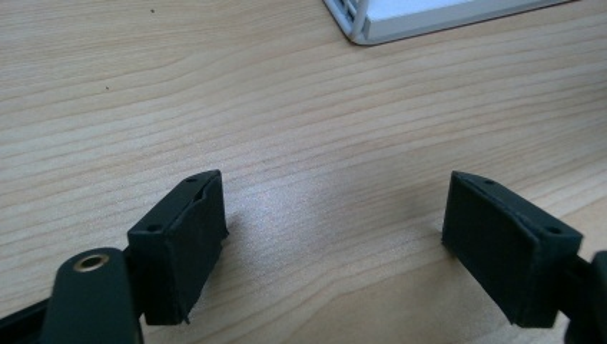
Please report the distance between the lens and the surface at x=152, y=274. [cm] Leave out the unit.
6.3

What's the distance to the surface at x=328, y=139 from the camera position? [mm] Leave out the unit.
122

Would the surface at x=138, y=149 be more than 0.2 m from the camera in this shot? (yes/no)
No

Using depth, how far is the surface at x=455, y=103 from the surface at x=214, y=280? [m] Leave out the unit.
0.117

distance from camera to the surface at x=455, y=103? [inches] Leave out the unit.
5.2

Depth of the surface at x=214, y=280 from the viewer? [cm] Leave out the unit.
9.7

